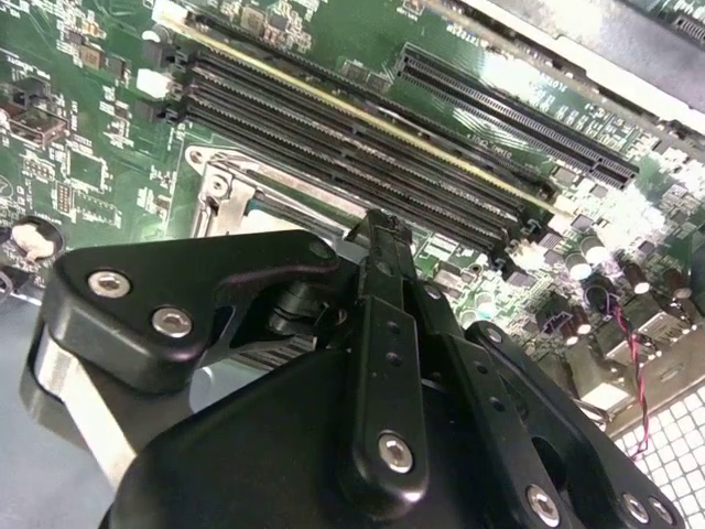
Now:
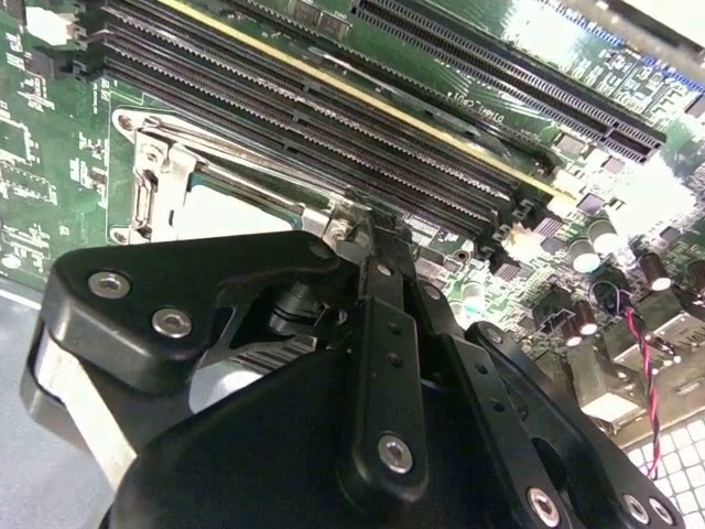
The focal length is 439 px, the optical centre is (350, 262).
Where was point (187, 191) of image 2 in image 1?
[244, 215]
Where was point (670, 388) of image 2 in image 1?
[654, 377]
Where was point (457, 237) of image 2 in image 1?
[472, 252]
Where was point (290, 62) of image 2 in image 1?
[342, 109]
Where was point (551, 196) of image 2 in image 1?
[552, 215]
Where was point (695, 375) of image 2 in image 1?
[674, 364]
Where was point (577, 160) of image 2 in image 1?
[570, 187]
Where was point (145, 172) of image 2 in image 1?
[207, 199]
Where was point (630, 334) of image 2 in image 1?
[619, 332]
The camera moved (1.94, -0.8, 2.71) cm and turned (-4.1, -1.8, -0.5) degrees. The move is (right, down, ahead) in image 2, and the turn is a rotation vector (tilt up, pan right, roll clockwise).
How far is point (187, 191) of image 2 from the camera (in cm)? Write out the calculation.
Match in image 1: (244, 215)
Lens distortion: small
Corrected for the turn = (244, 215) rotated by (4.1, 1.8, 0.5) degrees = (258, 183)
Shift in x = 258 - 187 = 71 px
Pixels from centre = 258 - 350 = -92 px
Depth = (focal length × move right - pixels from centre × move ahead) / shift = (439 × 1.94 - (-92) × 2.71) / 71 = (851.66 - (-249.32)) / 71 = 1100.98 / 71 = 15.5 cm
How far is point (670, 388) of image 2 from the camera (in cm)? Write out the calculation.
Match in image 1: (654, 377)
Lens distortion: small
Corrected for the turn = (654, 377) rotated by (4.1, 1.8, 0.5) degrees = (669, 349)
Shift in y = 349 - 388 = -39 px
Pixels from centre = 349 - 262 = 87 px
Depth = (focal length × move down - pixels from centre × move ahead) / shift = (439 × (-0.8) - 87 × 2.71) / (-39) = (-351.2 - 235.77) / (-39) = -586.97 / (-39) = 15.1 cm
